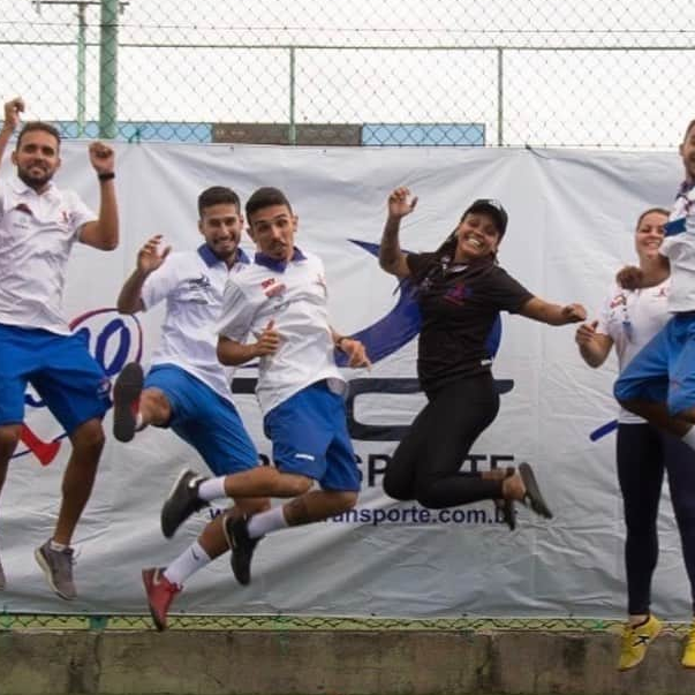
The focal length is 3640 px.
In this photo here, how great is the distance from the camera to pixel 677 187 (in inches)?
743

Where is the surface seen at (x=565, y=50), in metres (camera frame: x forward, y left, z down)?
(18.56, -1.11, -1.52)

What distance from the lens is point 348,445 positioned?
56.8 ft

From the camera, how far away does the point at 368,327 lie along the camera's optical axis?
61.3 feet

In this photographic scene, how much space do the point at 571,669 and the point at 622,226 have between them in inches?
92.0

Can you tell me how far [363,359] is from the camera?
16.9 metres

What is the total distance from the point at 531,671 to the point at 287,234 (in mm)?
2609

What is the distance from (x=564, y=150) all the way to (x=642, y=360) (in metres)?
2.00

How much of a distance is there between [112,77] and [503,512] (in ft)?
9.83

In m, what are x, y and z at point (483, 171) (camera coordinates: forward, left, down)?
(18.86, -0.70, -0.91)

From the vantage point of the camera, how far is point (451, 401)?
17418 millimetres

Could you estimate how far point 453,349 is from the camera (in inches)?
694

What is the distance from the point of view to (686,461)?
17551 mm

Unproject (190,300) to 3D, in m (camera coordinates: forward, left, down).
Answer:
(18.08, 0.78, -0.23)

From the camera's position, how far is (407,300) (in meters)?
18.6

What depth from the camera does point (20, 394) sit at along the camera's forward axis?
17135 millimetres

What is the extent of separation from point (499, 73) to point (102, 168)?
226cm

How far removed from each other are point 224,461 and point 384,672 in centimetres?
135
